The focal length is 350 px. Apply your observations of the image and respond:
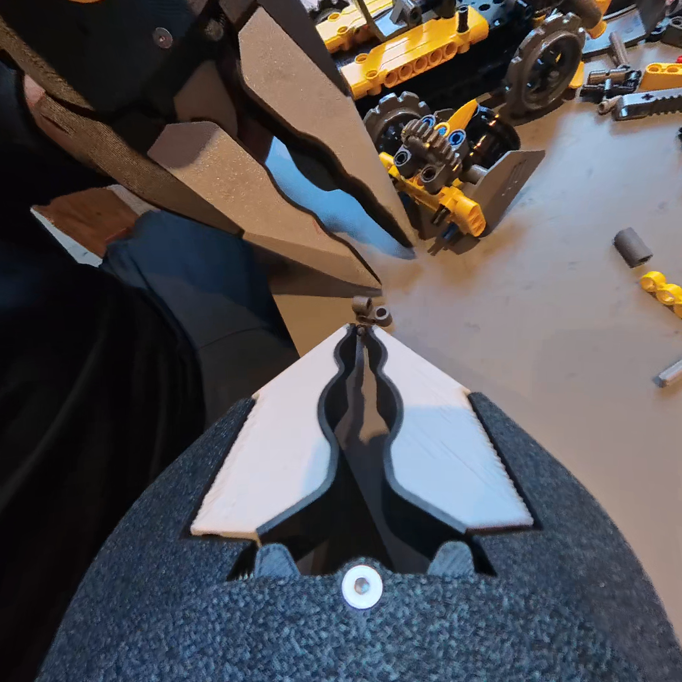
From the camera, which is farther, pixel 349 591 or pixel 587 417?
pixel 587 417

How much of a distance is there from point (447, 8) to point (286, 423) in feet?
0.718

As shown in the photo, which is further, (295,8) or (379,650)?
(295,8)

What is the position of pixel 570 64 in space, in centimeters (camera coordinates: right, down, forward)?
(11.5, -13.7, 17.6)

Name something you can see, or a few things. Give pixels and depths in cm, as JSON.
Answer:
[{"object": "gear assembly", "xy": [439, 160], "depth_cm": 14.2}, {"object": "grey sleeve", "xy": [633, 247], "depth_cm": 14.0}, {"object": "small dark grey connector", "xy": [372, 312], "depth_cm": 16.9}]

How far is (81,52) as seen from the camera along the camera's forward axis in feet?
0.411

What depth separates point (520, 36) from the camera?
0.187 metres

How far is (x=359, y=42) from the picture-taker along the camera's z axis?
8.30 inches

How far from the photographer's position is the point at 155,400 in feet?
0.829

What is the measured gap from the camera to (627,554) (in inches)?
2.12

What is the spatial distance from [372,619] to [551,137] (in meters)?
0.229

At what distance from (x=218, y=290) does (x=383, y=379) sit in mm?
276

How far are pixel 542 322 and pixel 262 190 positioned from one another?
0.127 metres

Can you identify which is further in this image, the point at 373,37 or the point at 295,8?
the point at 373,37

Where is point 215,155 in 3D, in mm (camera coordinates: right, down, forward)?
(-46, -68, 138)

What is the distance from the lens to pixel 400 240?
0.167m

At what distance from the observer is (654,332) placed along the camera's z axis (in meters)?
0.129

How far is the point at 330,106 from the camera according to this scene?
0.144 m
